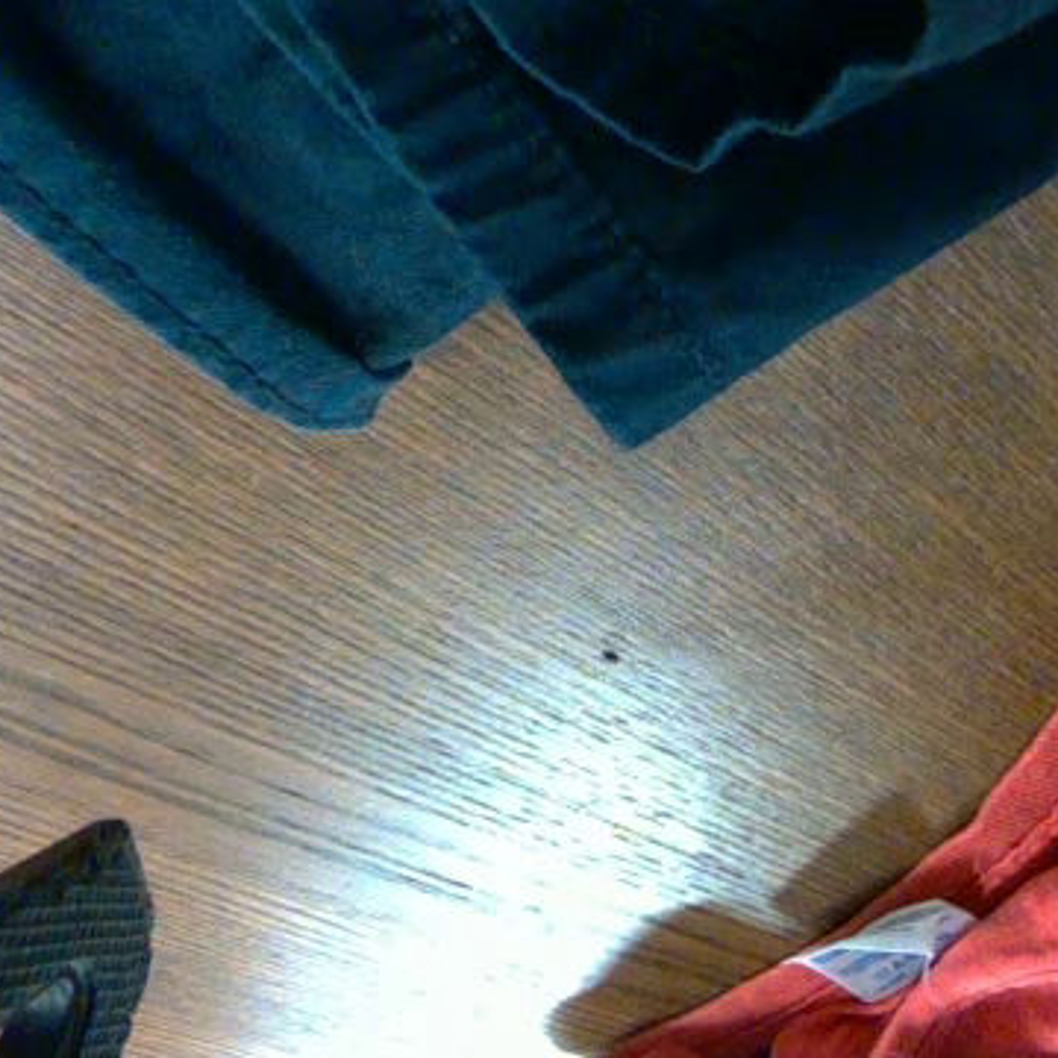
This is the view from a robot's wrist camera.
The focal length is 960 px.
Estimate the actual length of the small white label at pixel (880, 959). Around 3.4 centimeters.
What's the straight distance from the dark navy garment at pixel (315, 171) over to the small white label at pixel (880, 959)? Around 18.9 centimeters.
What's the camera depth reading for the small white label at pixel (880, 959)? Around 20.3 centimeters.
